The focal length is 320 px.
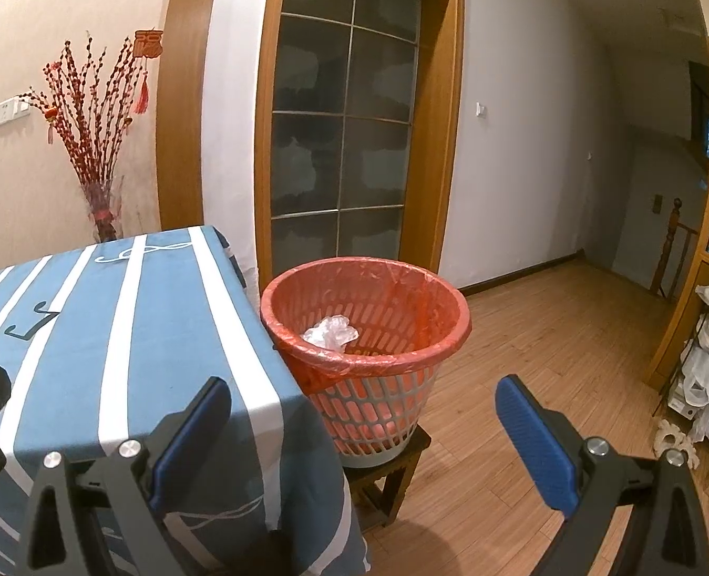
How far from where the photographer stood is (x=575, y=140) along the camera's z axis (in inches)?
89.04

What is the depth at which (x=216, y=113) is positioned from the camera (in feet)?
3.050

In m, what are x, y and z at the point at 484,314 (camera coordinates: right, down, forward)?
(0.825, 0.168, 1.938)

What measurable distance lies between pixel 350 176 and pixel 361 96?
443 millimetres

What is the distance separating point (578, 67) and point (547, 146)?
1102mm

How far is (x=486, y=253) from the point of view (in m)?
2.103

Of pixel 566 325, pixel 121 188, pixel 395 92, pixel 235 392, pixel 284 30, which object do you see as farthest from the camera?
pixel 566 325

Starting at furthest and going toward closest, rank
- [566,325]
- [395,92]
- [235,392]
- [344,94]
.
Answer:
[566,325], [395,92], [344,94], [235,392]

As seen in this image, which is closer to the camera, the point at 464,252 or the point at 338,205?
the point at 338,205

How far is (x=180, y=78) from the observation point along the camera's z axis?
31.05 inches

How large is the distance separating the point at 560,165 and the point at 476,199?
1.235m

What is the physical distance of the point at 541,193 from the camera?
2224mm

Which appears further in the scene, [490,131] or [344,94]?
[490,131]

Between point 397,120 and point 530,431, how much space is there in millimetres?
1849

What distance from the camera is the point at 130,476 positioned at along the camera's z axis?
54mm

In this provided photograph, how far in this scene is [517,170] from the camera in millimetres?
1940

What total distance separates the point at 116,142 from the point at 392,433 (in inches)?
35.32

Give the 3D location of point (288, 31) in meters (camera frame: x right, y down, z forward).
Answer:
(-0.313, -1.180, 1.120)

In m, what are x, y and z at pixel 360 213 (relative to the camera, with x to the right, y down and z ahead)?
(0.031, -0.418, 1.773)

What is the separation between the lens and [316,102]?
4.488 ft

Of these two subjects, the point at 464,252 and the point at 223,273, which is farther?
the point at 464,252

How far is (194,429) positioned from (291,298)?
0.413 meters

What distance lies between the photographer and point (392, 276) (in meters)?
0.549
